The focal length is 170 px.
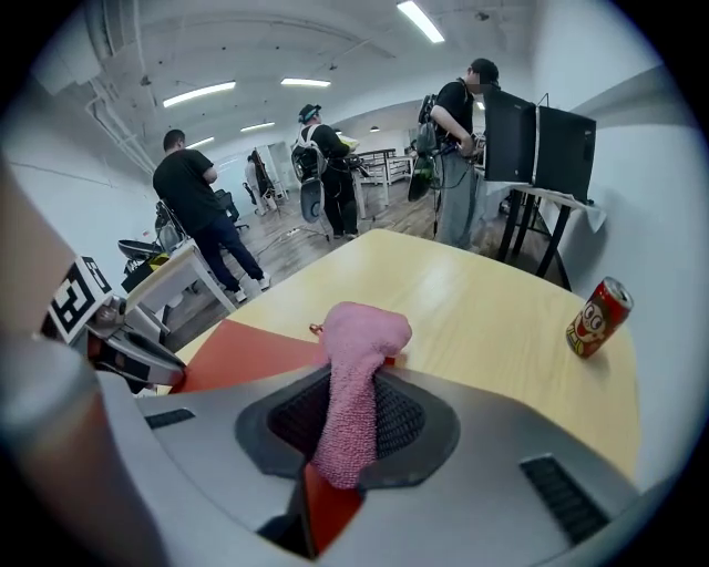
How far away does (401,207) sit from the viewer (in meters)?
2.662

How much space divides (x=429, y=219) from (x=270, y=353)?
2459 mm

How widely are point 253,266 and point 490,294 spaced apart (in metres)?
1.722

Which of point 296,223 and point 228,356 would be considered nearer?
point 228,356

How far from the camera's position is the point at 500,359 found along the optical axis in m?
0.137

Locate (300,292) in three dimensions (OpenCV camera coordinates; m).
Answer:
(-0.095, 0.023, 0.299)

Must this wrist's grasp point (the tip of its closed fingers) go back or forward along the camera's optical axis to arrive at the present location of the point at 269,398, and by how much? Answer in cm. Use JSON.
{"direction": "back", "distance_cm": 4.8}

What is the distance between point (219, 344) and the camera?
0.182 m

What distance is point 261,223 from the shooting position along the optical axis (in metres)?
3.743

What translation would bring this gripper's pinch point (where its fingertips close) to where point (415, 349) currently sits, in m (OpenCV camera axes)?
(0.078, 0.025, 0.068)

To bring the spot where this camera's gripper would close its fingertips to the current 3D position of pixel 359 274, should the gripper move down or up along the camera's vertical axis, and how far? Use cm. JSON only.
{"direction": "up", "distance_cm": 6.5}

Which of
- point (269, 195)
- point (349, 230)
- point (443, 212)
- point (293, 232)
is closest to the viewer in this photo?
point (443, 212)

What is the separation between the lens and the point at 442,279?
0.822 feet

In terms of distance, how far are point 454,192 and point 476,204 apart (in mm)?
225

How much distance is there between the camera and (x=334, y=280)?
1.006 feet

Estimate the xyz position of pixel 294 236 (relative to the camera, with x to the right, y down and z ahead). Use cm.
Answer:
(-94.0, -71.0, 256.4)

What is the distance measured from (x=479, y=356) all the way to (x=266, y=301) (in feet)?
1.115

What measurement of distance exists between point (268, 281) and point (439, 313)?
5.816 feet

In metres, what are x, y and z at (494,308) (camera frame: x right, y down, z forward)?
(0.193, 0.038, 0.186)

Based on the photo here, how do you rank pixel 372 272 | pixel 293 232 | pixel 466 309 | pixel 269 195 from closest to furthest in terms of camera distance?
1. pixel 466 309
2. pixel 372 272
3. pixel 293 232
4. pixel 269 195

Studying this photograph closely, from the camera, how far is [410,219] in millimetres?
2216

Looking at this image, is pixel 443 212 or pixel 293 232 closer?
pixel 443 212

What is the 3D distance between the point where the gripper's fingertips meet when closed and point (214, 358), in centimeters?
18.4

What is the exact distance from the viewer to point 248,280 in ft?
6.054

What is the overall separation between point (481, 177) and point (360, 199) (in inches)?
68.12

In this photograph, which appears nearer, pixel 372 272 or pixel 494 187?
pixel 372 272

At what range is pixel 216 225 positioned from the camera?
111.4cm
